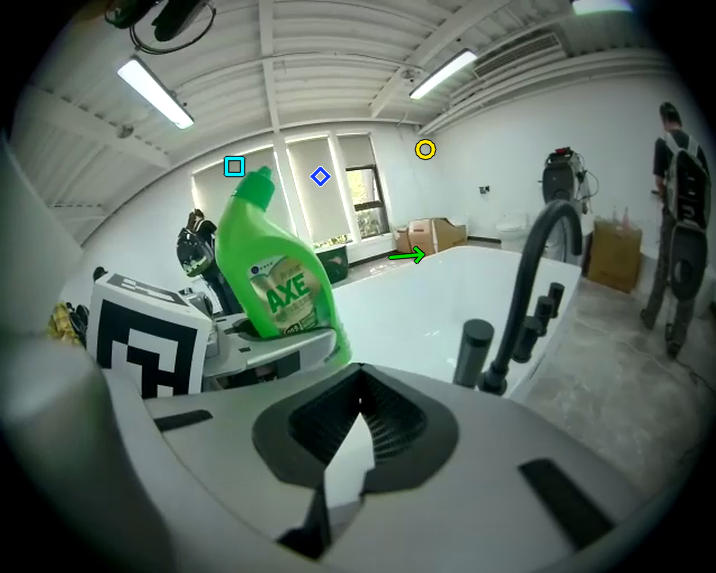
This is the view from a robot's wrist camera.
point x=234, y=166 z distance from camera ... 7 feet
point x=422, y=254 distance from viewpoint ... 8 feet
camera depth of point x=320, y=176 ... 9 feet
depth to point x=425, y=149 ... 10 feet
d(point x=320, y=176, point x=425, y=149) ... 8 feet
